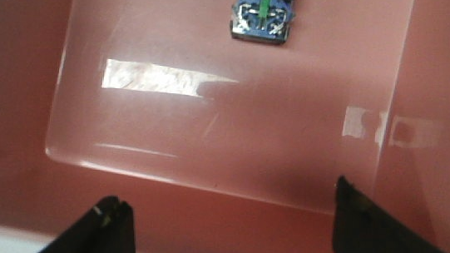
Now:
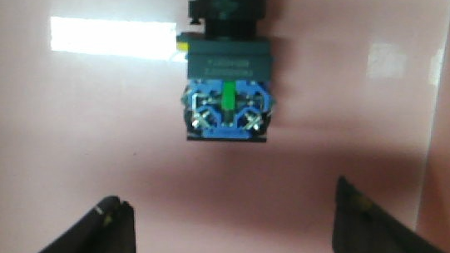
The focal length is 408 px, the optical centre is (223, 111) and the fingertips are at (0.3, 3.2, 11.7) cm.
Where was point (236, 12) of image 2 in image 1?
out of view
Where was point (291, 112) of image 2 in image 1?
[302, 41]
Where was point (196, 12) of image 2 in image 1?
out of view
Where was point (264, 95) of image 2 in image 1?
[287, 10]
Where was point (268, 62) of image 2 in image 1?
out of view
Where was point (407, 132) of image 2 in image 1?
[382, 65]
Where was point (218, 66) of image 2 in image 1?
out of view
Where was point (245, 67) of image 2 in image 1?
out of view
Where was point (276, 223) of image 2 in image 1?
[282, 128]
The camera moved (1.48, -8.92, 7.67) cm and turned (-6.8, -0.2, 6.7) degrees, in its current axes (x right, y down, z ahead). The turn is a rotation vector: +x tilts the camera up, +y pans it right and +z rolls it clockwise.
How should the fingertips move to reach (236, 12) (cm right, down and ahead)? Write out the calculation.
Same point in image 1: out of view, so can't triangulate
Depth ~ 16.0 cm
Right of the camera = (x - centre x) * depth / focal length = (236 - 223) * 16.0 / 408 = 0.5 cm
Down from the camera = (y - centre y) * depth / focal length = (12 - 111) * 16.0 / 408 = -3.9 cm
Offset = (right, down, depth) - fingertips = (0.5, -3.9, 16.0) - (0.3, 3.2, 11.7) = (0.2, -7.1, 4.3) cm
Between the fingers? no
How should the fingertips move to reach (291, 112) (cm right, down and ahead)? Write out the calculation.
Same point in image 1: (302, 41)
Lens distortion: small
Corrected for the turn = (302, 41) rotated by (6.8, 0.2, -6.7) degrees = (294, -19)
Shift in y = -19 - 112 = -131 px
Pixels from centre = -19 - 111 = -130 px
Depth = (focal length * move down - pixels from centre * move ahead) / shift = (408 * (-8.92) - (-130) * 7.67) / (-131) = (-3639.36 - (-997.1)) / (-131) = -2642.26 / (-131) = 20.2 cm
Right of the camera = (x - centre x) * depth / focal length = (291 - 223) * 20.2 / 408 = 3.4 cm
Down from the camera = (y - centre y) * depth / focal length = (112 - 111) * 20.2 / 408 = 0.0 cm
Offset = (right, down, depth) - fingertips = (3.4, 0.0, 20.2) - (0.3, 3.2, 11.7) = (3.1, -3.2, 8.5) cm
Between the fingers? no
